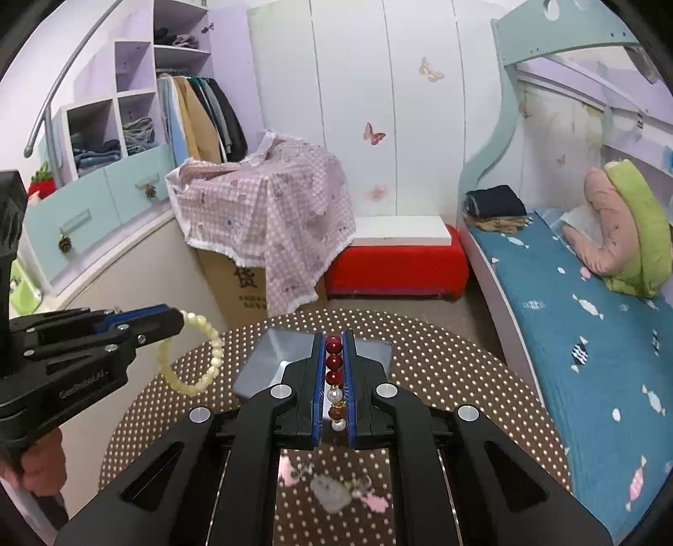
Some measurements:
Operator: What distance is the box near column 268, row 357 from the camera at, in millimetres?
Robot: 257 millimetres.
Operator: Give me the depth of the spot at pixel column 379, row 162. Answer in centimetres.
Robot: 135.9 centimetres.
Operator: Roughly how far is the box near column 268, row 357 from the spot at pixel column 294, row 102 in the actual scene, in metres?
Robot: 1.452 metres.
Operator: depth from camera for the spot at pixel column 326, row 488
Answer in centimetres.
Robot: 18.7 centimetres.
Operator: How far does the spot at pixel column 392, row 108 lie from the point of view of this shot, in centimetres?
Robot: 116.4 centimetres.
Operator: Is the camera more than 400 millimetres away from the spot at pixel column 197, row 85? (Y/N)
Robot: Y.
